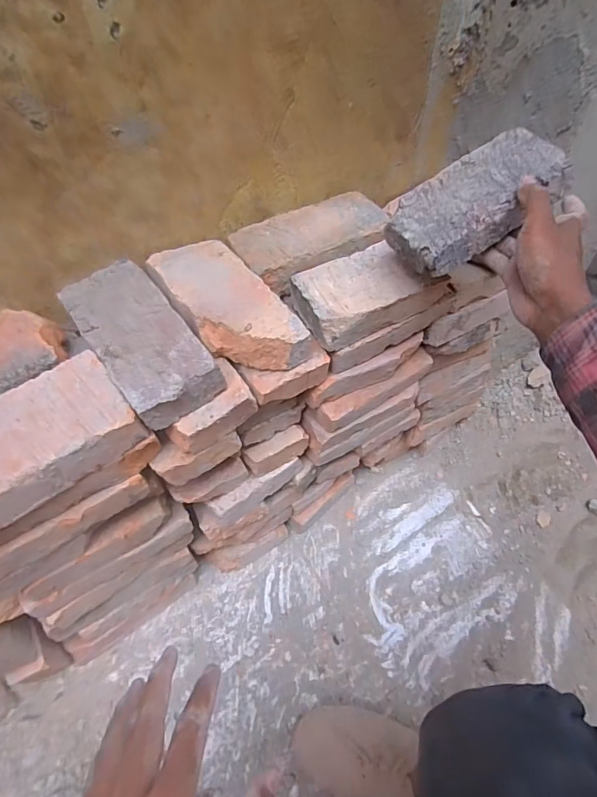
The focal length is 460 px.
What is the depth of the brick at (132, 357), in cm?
44.3
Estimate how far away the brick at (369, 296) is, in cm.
51.6
